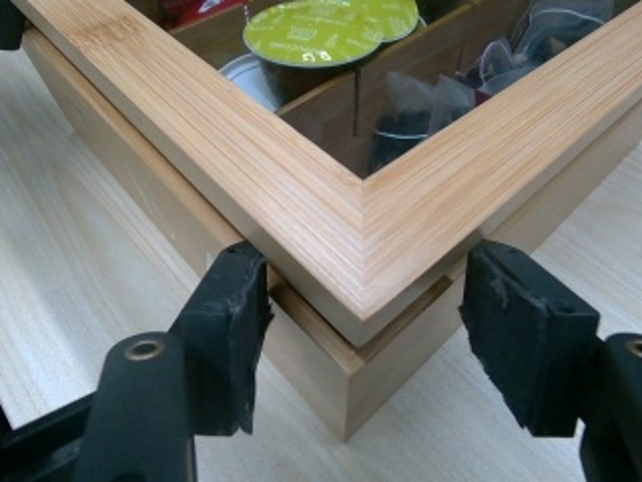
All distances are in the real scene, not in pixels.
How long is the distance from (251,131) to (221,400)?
0.185ft

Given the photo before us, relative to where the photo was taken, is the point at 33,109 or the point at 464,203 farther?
the point at 33,109

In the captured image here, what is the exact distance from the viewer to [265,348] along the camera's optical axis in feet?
0.536

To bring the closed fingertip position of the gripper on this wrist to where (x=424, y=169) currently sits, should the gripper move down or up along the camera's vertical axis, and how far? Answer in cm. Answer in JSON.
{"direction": "up", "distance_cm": 2.1}

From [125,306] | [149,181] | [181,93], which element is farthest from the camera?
[125,306]

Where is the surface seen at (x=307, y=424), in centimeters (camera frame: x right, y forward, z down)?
(-0.5, 15.9, 6.7)

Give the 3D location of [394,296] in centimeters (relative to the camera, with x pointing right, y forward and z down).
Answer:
(1.3, 7.5, 0.9)

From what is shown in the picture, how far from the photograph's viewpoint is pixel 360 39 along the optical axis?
0.159 m

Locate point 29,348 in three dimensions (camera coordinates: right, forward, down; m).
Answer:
(-0.119, 0.179, 0.044)

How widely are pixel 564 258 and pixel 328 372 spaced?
153mm

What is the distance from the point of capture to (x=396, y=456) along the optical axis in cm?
15.2

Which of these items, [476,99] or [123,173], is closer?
[476,99]

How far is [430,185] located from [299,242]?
3.0cm

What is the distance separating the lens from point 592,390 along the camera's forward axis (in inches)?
2.64

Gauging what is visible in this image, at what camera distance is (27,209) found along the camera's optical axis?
22.3 centimetres

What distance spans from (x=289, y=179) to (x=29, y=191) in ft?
0.668

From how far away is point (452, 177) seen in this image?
0.297 feet

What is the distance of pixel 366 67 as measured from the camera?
0.526 feet

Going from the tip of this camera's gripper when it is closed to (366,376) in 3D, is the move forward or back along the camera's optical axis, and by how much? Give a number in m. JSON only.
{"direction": "back", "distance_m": 0.021}

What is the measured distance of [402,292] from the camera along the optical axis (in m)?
0.076

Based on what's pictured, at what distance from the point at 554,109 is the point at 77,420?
0.116m

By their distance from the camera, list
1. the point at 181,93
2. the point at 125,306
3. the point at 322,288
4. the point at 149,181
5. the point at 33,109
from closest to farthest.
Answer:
the point at 322,288 → the point at 181,93 → the point at 149,181 → the point at 125,306 → the point at 33,109

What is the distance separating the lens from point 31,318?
18.7 cm

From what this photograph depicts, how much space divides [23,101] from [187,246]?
19.4 centimetres

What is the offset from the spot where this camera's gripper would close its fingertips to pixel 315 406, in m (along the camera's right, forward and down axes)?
(-0.012, 0.040, 0.052)

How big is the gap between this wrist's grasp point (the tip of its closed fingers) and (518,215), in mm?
43
